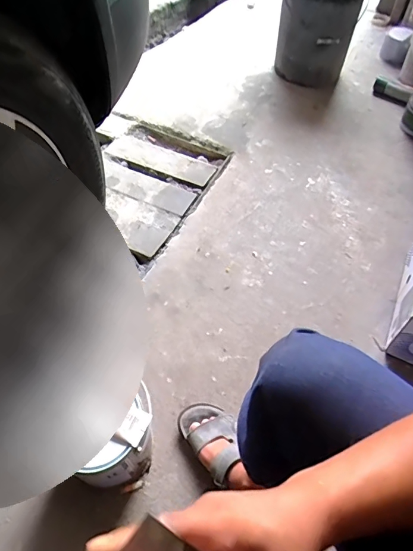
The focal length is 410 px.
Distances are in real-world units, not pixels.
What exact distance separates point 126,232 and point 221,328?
1.346 feet

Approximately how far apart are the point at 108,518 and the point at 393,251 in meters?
0.953

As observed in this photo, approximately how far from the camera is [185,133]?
1.463 meters

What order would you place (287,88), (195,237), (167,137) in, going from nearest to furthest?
1. (195,237)
2. (167,137)
3. (287,88)

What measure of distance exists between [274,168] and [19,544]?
1138 mm

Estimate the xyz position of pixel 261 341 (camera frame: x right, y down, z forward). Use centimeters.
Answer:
(12.9, 15.4, 95.4)

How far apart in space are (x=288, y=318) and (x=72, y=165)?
23.45 inches

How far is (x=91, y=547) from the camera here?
236 mm

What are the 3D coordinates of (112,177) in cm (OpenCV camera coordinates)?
(-29.4, -31.0, 129.0)

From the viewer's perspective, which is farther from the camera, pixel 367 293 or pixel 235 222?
pixel 235 222

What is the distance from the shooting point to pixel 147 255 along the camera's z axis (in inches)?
44.74

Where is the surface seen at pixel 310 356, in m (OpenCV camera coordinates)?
(0.105, 0.082, 0.409)

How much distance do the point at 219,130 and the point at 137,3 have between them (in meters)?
0.634

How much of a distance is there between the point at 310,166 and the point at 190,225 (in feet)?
1.553

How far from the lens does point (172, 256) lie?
1.091 metres

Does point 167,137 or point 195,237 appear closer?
point 195,237

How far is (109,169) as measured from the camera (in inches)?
51.69

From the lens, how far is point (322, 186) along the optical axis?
50.09 inches

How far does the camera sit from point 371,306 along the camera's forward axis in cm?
101.0

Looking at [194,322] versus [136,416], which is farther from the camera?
[194,322]

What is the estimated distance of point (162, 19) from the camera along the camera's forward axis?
2.102 m

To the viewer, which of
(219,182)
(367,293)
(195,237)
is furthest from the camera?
(219,182)

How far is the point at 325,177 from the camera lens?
130.7 centimetres
